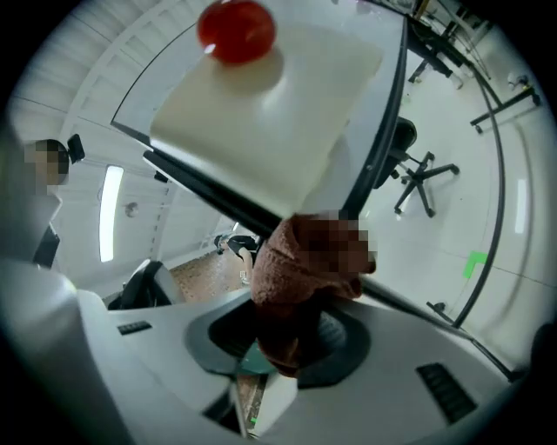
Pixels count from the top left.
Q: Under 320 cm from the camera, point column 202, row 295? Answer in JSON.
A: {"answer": true}
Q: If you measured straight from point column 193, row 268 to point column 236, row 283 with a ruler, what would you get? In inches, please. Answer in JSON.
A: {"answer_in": 39.7}
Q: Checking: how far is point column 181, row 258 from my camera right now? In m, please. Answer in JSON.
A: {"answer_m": 2.496}
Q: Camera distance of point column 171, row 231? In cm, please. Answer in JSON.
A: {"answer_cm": 221.4}
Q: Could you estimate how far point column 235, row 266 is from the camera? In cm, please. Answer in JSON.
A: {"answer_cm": 343.1}
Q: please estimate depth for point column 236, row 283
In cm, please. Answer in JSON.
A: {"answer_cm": 281.7}
